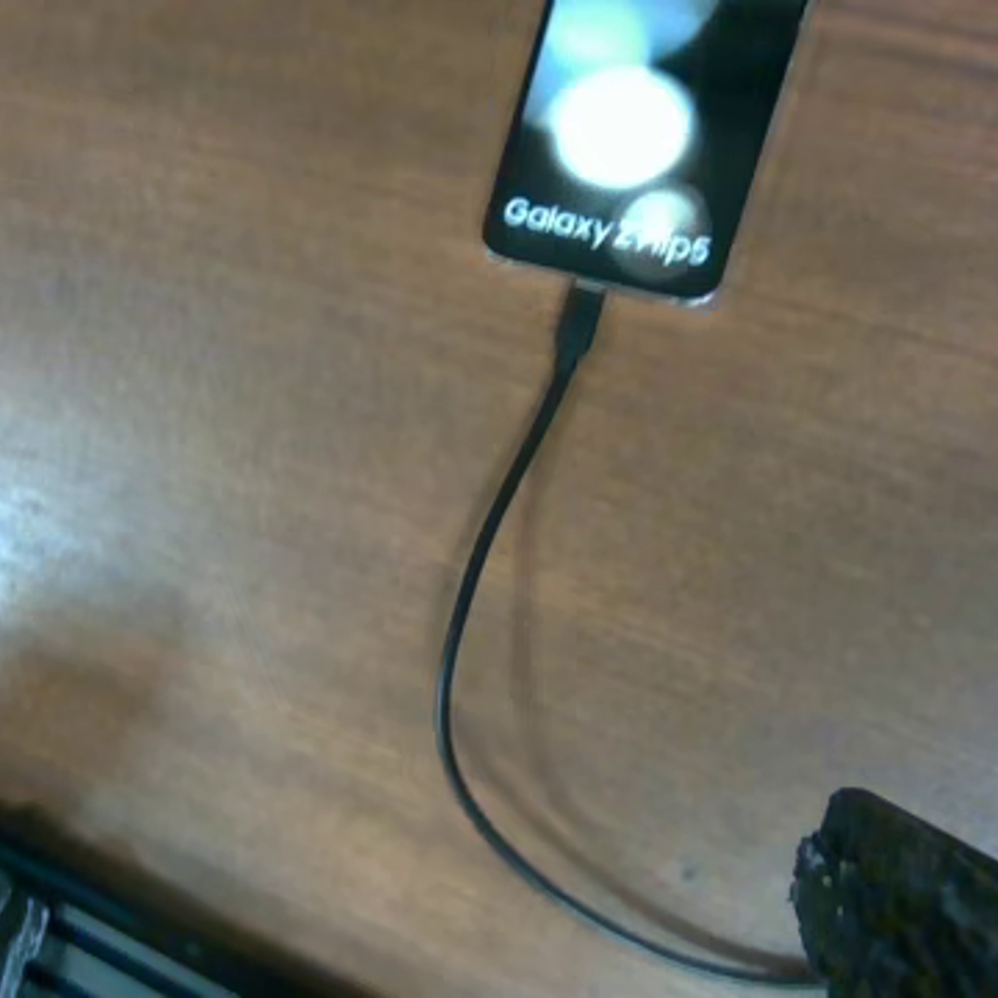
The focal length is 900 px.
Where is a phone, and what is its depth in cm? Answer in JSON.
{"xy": [655, 70], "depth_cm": 25.4}
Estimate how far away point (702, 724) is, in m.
0.261
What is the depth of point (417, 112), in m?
0.281
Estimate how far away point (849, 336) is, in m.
0.246
